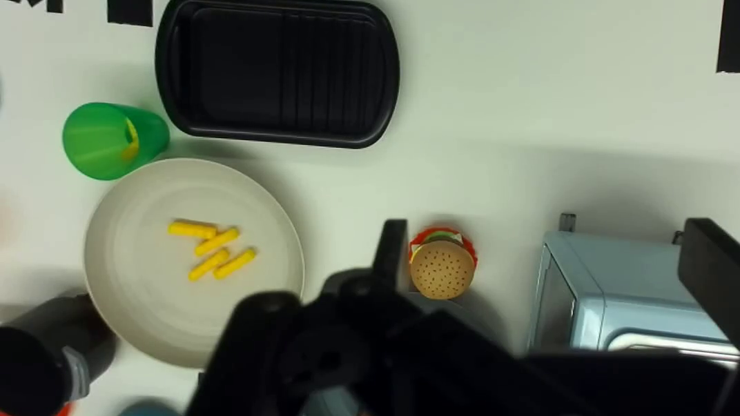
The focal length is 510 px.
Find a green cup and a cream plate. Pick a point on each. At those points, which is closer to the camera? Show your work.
Green cup: at (92, 142), depth ≈ 53.0 cm
Cream plate: at (138, 314), depth ≈ 58.4 cm
Comparison: 53.0 < 58.4
Answer: green cup
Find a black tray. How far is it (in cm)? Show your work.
Position in the image: (242, 73)
Opposite edges: (154, 59), (399, 78)
Size in the image = √((399 − 154)² + (78 − 59)²) = 246 px
True size ≈ 25.9 cm
Depth = focal length × true size ÷ size in the image = 510 × 25.9 ÷ 246 = 53.7 cm
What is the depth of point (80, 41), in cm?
56.4
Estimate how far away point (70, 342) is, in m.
0.539
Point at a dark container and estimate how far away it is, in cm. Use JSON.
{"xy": [41, 357], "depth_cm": 51.3}
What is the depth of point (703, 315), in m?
0.378
